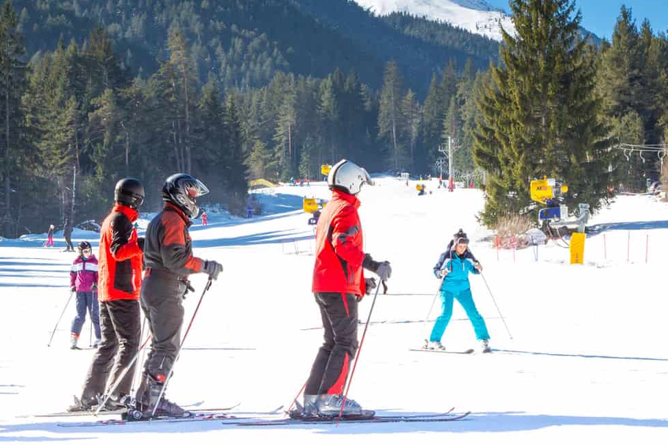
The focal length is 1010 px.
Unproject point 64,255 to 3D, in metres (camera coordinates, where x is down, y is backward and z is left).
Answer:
(1.51, -44.58, 12.06)

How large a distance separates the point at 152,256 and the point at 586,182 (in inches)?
1655

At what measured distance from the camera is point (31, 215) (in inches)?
2922

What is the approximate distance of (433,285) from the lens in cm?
2733

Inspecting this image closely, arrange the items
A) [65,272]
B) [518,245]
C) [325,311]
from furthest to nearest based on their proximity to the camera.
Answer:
1. [518,245]
2. [65,272]
3. [325,311]

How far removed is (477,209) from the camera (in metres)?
64.2

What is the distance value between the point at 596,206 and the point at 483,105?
6959 millimetres

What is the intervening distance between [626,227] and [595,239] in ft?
14.8

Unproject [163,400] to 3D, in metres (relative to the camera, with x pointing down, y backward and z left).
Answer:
(1.35, -7.75, 1.31)

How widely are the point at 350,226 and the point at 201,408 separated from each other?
2162 mm

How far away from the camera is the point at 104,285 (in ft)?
26.4

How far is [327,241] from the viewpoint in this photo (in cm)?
762

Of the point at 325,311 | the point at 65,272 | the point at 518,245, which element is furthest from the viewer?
the point at 518,245

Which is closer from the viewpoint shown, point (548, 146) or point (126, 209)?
point (126, 209)

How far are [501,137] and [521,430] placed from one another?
41843 millimetres

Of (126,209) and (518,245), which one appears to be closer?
(126,209)

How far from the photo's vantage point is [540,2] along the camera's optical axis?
47462 millimetres

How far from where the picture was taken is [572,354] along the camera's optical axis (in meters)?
13.3

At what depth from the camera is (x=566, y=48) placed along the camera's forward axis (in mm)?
48583

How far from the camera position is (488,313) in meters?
20.0

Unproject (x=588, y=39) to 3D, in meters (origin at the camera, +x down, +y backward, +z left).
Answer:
(-8.84, -49.64, -12.15)

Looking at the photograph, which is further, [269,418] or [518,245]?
[518,245]

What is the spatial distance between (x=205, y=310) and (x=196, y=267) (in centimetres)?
1523
